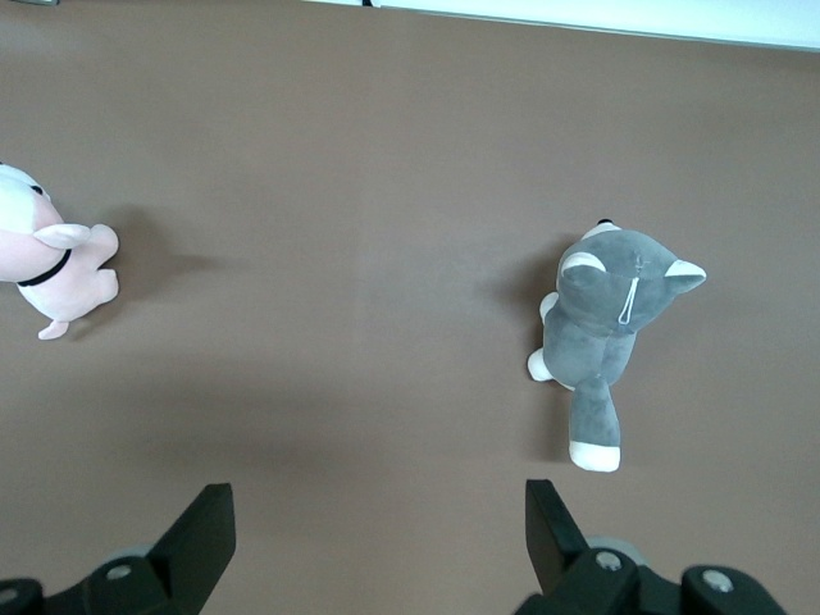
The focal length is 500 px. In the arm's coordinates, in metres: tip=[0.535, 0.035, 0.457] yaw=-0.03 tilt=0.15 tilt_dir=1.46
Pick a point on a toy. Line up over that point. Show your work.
Toy: pixel (619, 278)
Where the gripper would land: (396, 370)
Error right in the image ≈ 0.220 m
Error up in the image ≈ 0.099 m
Image right, in the arm's axes = (cos(yaw), sin(yaw)) = (cos(-0.03), sin(-0.03)) = (1.000, -0.030)
Image up, in the arm's axes = (-sin(yaw), cos(yaw)) = (0.030, 1.000)
Move = error right × image right + error up × image up = 0.220 × (1.000, -0.030) + 0.099 × (0.030, 1.000) = (0.223, 0.092) m
Goal = tip + move = (0.535, 0.035) + (0.223, 0.092) = (0.758, 0.127) m
Length of the move = √(0.223² + 0.092²) = 0.241 m
Lined up before the move (within 0.02 m)? 0.241 ≥ 0.02, so no
